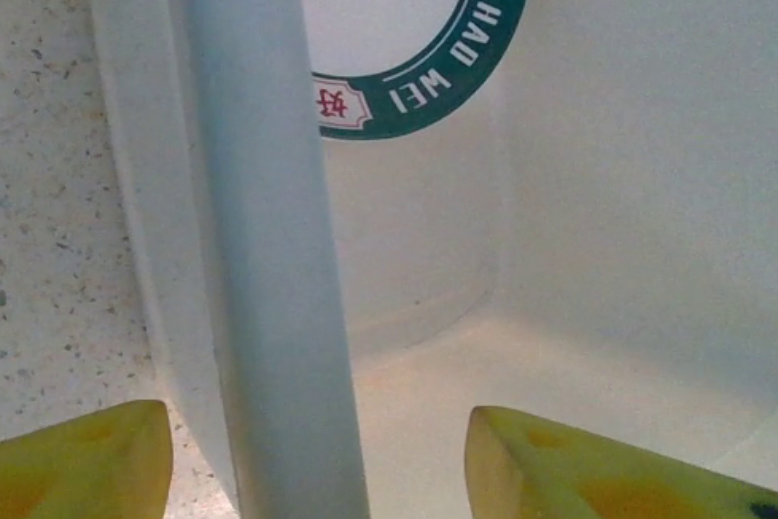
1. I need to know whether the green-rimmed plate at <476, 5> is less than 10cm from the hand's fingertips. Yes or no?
no
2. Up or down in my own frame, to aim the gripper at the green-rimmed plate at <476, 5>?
up
